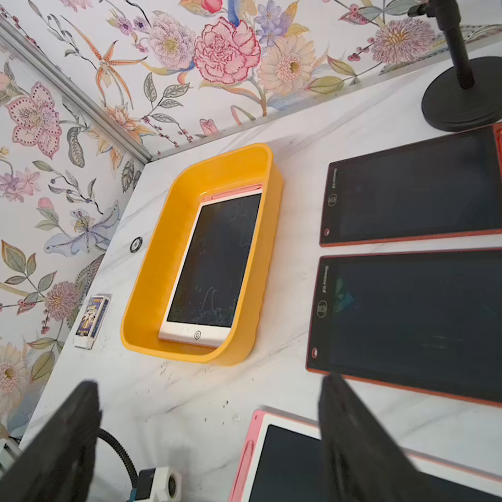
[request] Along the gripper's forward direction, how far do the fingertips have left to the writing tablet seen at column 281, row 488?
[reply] 14.8 cm.
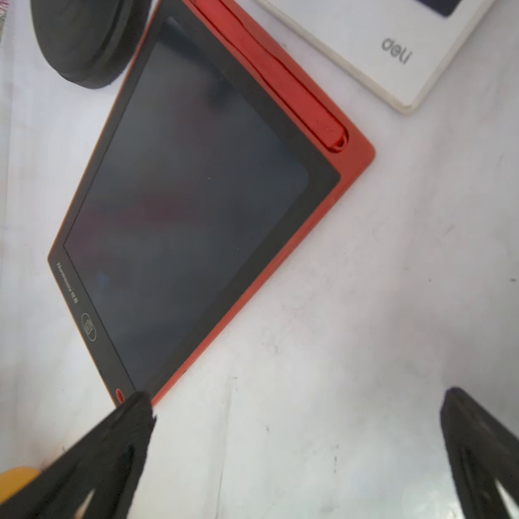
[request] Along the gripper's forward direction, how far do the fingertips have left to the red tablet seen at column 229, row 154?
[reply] 8.3 cm.
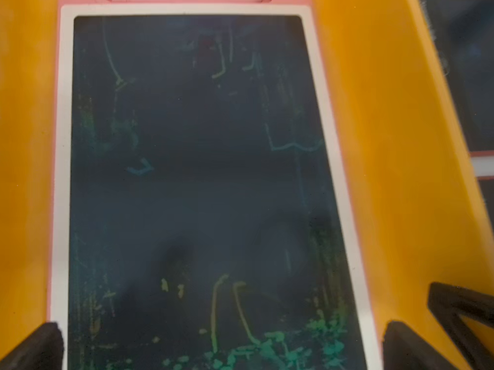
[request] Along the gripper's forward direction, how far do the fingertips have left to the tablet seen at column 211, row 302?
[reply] 7.1 cm.
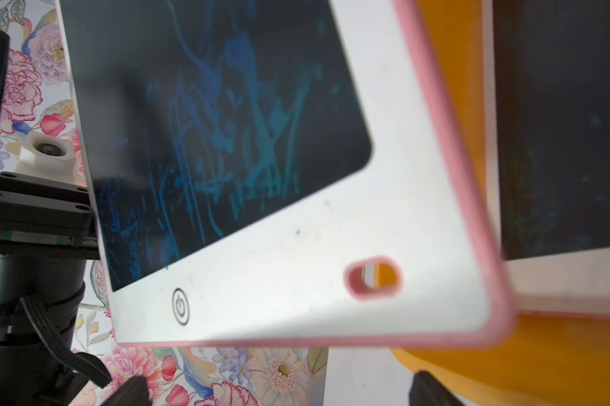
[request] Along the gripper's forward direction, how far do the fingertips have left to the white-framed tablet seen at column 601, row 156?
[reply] 6.7 cm.
